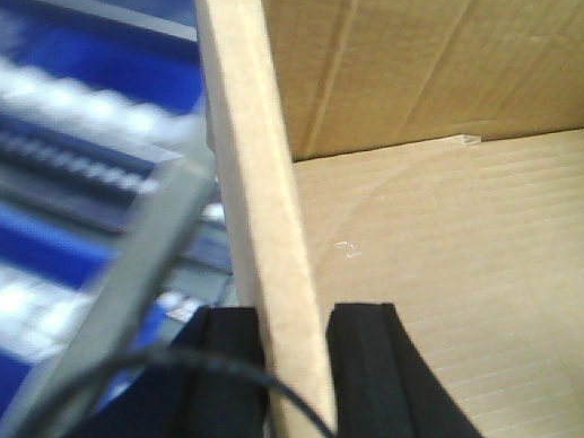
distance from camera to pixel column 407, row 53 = 0.262 metres
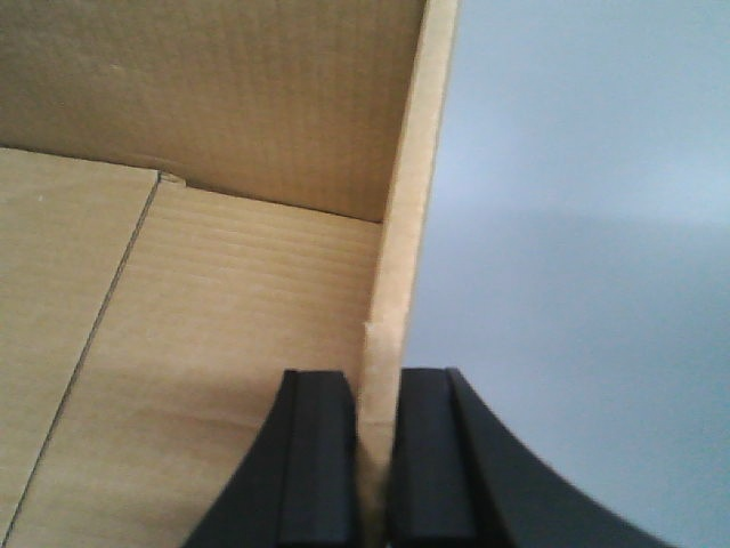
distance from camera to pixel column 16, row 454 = 0.270 metres
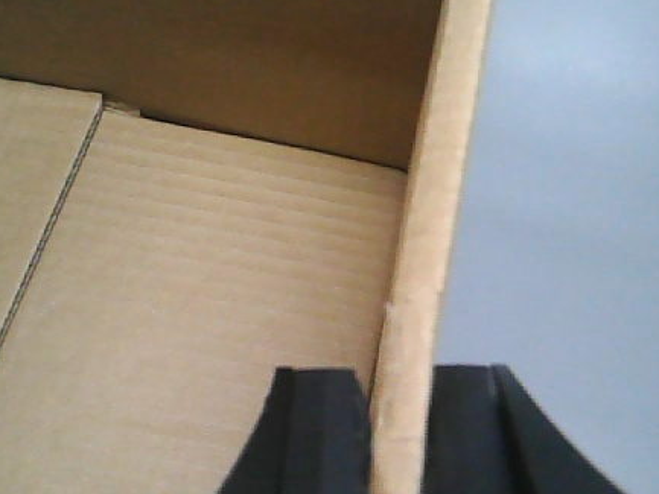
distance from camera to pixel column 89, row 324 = 0.306 metres
